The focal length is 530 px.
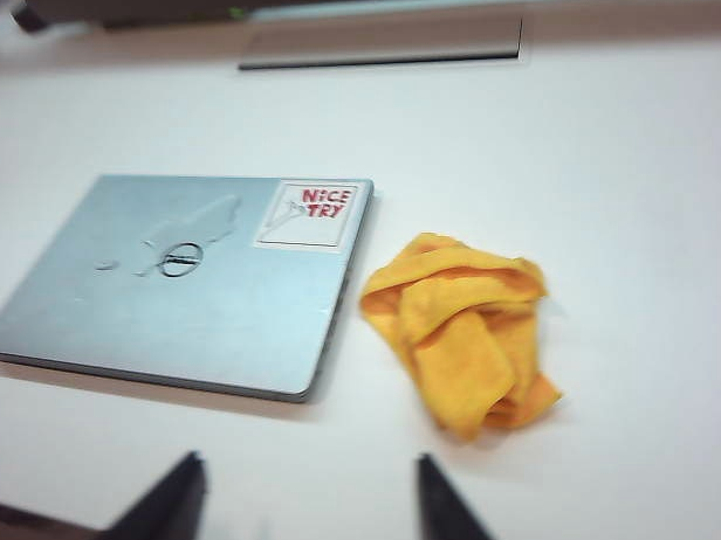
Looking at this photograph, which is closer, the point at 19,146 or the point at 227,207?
the point at 227,207

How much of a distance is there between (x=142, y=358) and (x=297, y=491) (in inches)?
6.74

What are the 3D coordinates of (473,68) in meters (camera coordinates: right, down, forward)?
(0.133, -0.238, 0.627)

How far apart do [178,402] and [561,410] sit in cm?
28.8

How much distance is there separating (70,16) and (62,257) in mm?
572

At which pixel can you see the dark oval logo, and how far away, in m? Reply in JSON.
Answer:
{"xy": [182, 260], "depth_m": 0.496}

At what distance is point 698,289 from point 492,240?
0.517ft

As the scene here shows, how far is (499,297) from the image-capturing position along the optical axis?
381 mm

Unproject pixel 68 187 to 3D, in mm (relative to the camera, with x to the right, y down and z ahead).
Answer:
(-347, -98, 637)

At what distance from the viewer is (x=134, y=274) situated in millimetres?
497

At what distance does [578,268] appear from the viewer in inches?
16.96

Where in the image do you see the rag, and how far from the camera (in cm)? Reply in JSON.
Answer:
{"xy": [466, 333], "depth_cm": 37.6}

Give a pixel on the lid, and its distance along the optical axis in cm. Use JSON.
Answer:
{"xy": [157, 304], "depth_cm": 46.7}

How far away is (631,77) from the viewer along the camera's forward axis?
56.2 cm

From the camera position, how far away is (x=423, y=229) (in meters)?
0.49

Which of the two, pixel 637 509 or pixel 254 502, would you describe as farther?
pixel 254 502

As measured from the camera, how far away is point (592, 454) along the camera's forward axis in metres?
0.34

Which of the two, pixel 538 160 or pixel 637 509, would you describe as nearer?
pixel 637 509

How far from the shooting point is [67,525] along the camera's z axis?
382 mm

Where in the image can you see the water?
(191, 226)

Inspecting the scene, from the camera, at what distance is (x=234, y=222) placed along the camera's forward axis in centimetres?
51.5
